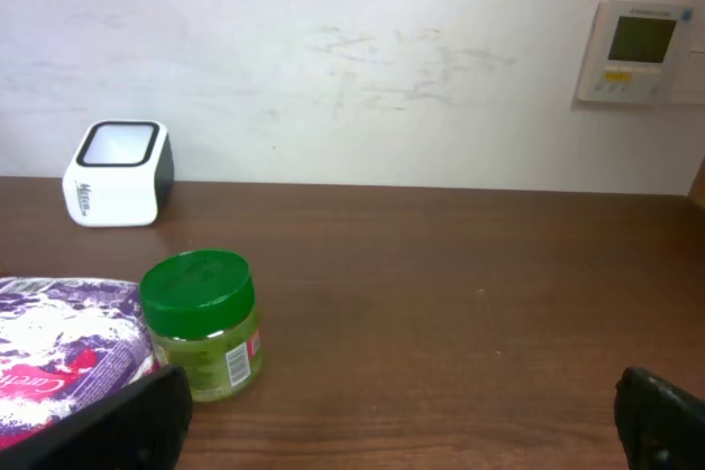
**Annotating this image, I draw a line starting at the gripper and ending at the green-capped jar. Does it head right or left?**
Left

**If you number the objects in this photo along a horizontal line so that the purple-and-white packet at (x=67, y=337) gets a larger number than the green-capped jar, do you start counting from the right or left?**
Right

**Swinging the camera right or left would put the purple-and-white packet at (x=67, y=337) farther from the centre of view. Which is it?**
Right

